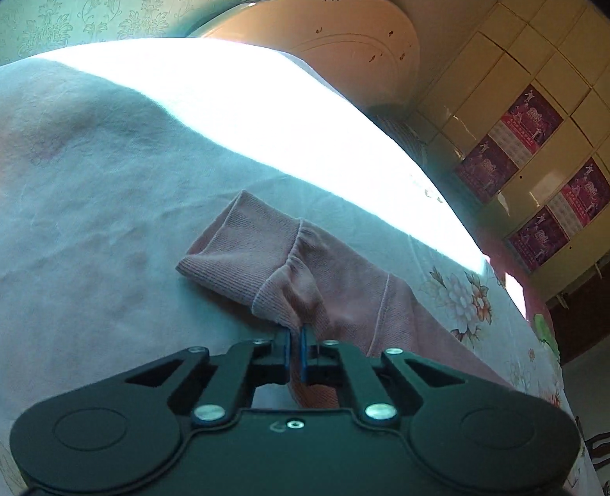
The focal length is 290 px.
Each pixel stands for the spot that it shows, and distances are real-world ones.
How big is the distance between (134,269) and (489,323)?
0.396 metres

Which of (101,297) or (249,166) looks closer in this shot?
(101,297)

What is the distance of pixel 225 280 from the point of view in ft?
0.491

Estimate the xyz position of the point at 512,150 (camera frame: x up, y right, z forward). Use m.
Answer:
(0.804, 1.668, 1.805)

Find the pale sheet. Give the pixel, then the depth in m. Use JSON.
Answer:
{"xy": [88, 229], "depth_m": 0.139}

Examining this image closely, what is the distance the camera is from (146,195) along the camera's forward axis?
176 millimetres

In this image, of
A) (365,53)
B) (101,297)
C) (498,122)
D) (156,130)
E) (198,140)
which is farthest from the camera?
(498,122)

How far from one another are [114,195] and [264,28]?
0.780 metres

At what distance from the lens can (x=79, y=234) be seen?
0.134m

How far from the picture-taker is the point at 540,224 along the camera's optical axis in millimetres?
1835

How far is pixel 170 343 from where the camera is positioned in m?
0.134

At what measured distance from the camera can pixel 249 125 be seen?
288 millimetres

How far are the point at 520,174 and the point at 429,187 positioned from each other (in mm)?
2123

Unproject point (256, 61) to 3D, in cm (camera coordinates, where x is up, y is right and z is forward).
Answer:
(30.0, -7.5, 39.3)

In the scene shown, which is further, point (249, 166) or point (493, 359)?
point (493, 359)

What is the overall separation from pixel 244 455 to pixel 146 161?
8.29 inches

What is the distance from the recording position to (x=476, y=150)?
199.4cm

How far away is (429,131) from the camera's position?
85.38 inches
